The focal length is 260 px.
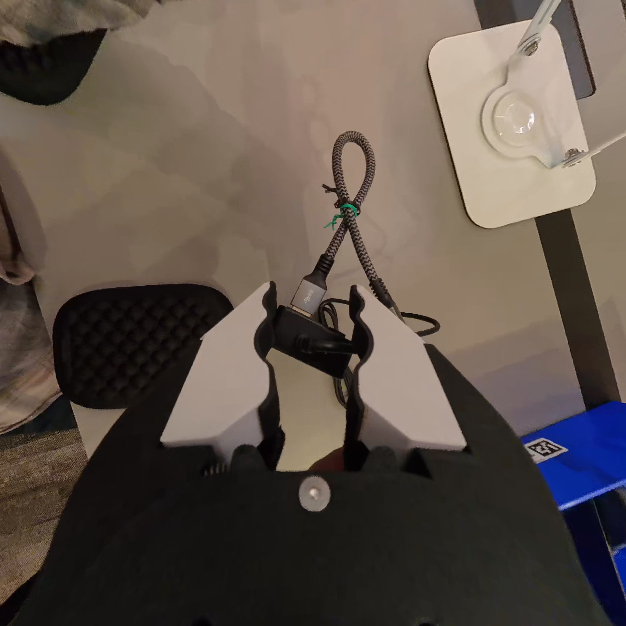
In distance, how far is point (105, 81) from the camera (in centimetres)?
28.8

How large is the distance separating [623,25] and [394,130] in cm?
32.1

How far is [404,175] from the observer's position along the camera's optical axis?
309 mm

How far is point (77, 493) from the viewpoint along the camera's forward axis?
5.3 centimetres

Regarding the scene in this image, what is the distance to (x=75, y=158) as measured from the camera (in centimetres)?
28.7

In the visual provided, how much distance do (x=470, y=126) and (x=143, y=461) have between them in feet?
1.379

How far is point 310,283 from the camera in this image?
0.506 feet

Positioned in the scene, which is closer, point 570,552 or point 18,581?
point 570,552

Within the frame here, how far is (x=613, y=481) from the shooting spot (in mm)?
215

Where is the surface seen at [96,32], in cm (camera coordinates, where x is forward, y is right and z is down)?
(27.2, -22.4, -29.1)

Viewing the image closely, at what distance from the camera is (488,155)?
1.018 feet

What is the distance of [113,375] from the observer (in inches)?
10.67

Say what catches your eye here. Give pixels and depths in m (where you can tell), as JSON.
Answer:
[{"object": "bench", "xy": [203, 169], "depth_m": 0.295}, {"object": "black hub", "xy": [310, 338], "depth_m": 0.127}, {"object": "braided cable", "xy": [352, 189]}]

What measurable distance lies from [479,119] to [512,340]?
0.872 feet

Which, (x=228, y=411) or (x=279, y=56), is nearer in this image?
(x=228, y=411)

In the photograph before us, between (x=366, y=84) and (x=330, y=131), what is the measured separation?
7.1 centimetres

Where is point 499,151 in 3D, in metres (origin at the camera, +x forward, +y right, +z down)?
(0.307, 0.218, -0.189)

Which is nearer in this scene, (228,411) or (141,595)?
(141,595)
